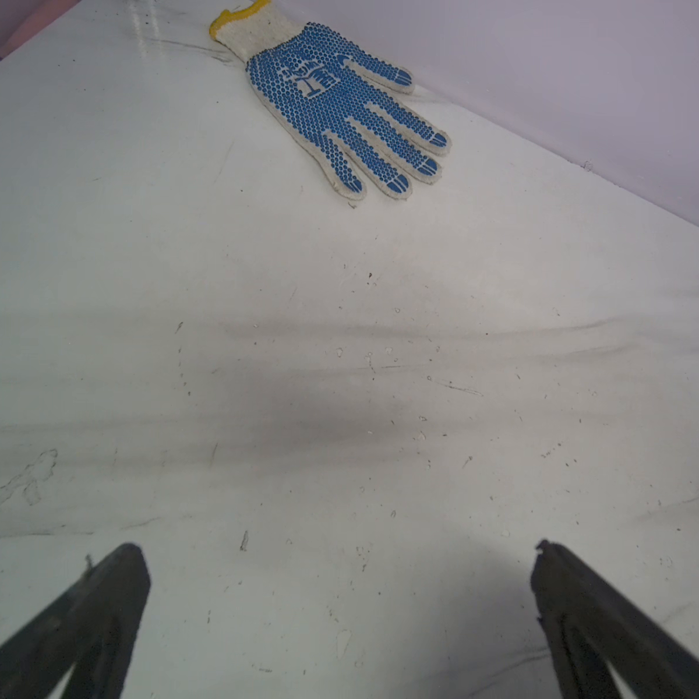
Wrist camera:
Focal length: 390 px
<question>Report the depth value at the blue-dotted work glove at 315,78.
(A) 16.5 centimeters
(B) 70.9 centimeters
(C) 34.2 centimeters</question>
<answer>(C) 34.2 centimeters</answer>
<question>How far is the blue-dotted work glove at 315,78 laterally from where the fingertips are?
(A) right: 2.8 centimeters
(B) left: 2.8 centimeters</question>
<answer>(B) left: 2.8 centimeters</answer>
<question>Up-down offset from the TCP line to the blue-dotted work glove at 315,78, per the wrist camera?
(A) down: 12.6 centimeters
(B) up: 12.6 centimeters</question>
<answer>(B) up: 12.6 centimeters</answer>
